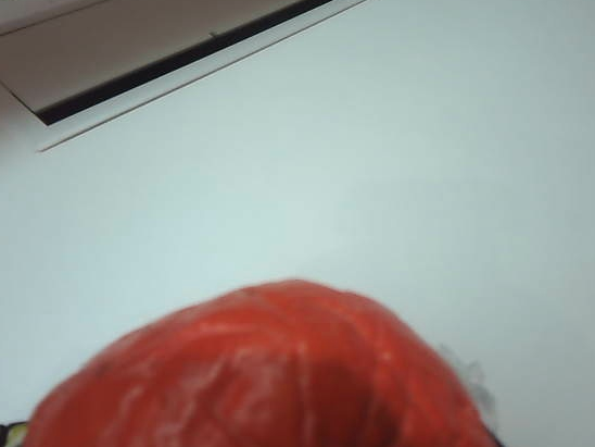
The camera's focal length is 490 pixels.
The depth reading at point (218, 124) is 0.262m.
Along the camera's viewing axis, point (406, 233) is 0.222m out.
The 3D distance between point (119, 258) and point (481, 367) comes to 0.147m.
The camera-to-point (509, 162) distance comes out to 0.258m.
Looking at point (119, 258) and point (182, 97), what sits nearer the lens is point (119, 258).
